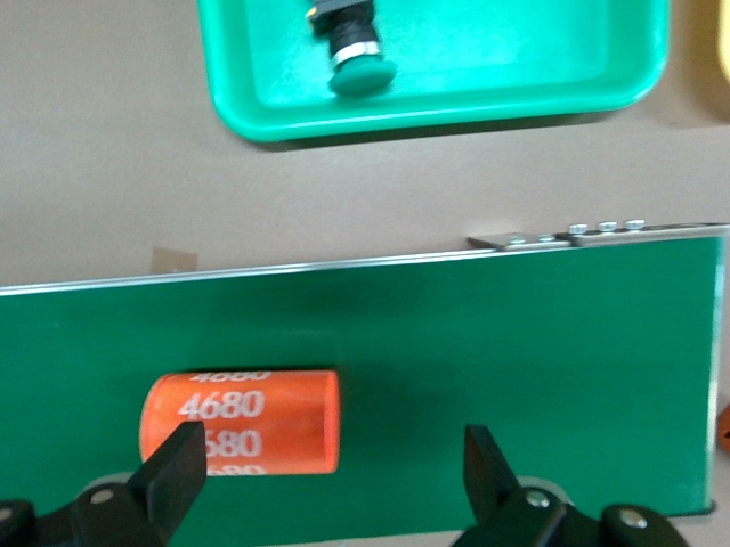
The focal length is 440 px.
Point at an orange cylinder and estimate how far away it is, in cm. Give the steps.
Location: (241, 418)
Opposite edges: (140, 422), (339, 422)
Apparent span = 339 - 140 = 199 px
Real span ~ 8.9 cm
Depth = focal length * real span / apparent span = 440 * 8.9 / 199 = 19.7 cm
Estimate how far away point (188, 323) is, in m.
0.216
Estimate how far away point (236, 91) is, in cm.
24.9
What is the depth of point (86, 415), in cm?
22.4
